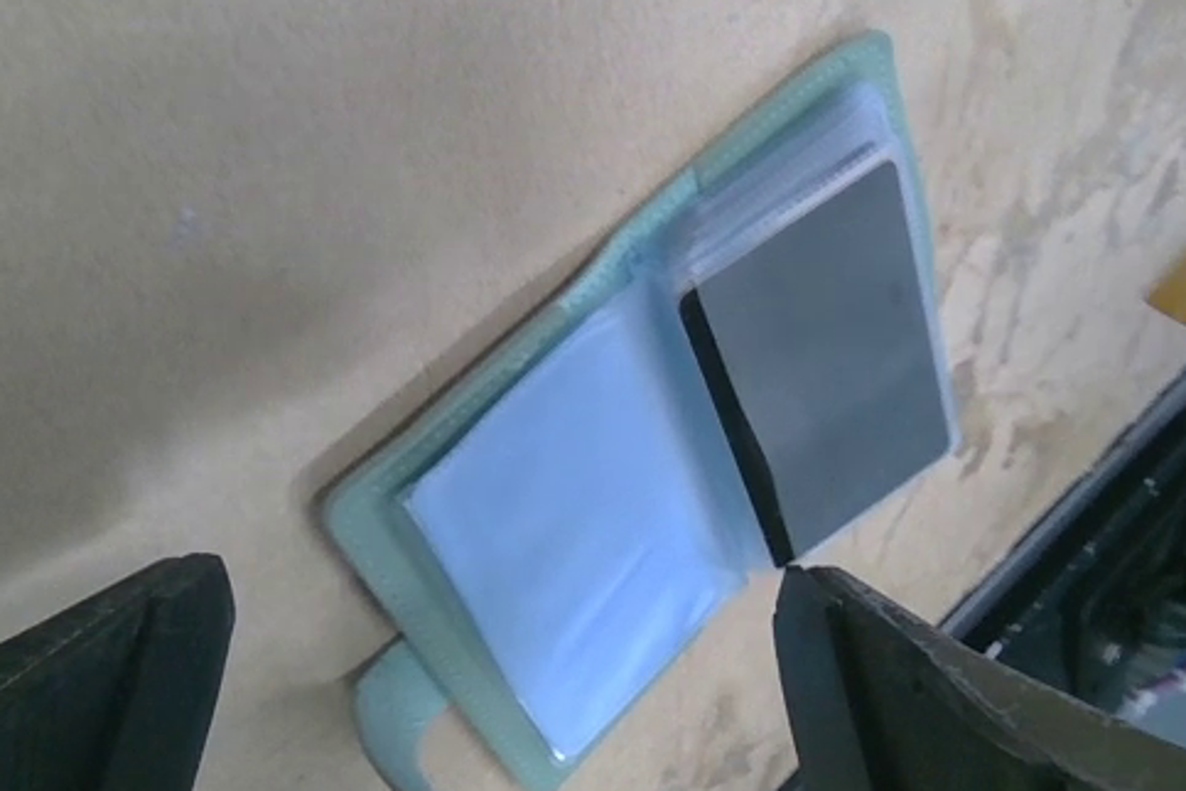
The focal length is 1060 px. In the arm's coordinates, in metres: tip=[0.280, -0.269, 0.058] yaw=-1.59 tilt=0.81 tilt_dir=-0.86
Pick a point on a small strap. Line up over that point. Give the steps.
Small strap: pixel (399, 696)
Spot straight below the gripper: (351, 481)
Error right in the picture ≈ 0.010 m
Error up in the picture ≈ -0.050 m
Picture right, in the arm's axes = (cos(yaw), sin(yaw)) = (cos(-1.59), sin(-1.59)) = (-0.019, -1.000)
Picture up, in the arm's axes = (-sin(yaw), cos(yaw)) = (1.000, -0.019)
Move = error right × picture right + error up × picture up = 0.010 × (-0.019, -1.000) + (-0.050) × (1.000, -0.019) = (-0.050, -0.009) m
Target = tip + move = (0.280, -0.269) + (-0.050, -0.009) = (0.230, -0.278) m
Length of the move = √((-0.050)² + (-0.009)²) = 0.051 m
Lined up before moving (within 0.02 m)? 0.051 ≥ 0.02, so no
